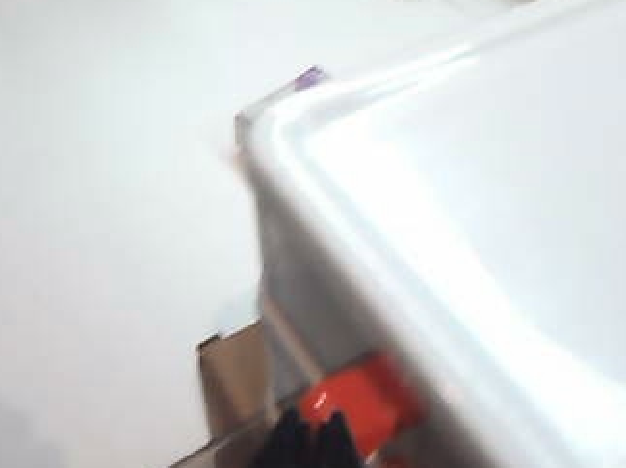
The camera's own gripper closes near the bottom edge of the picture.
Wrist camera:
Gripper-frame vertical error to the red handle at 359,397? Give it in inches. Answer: 2.4 down
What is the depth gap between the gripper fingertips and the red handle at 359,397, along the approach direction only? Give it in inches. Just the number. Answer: 2.3
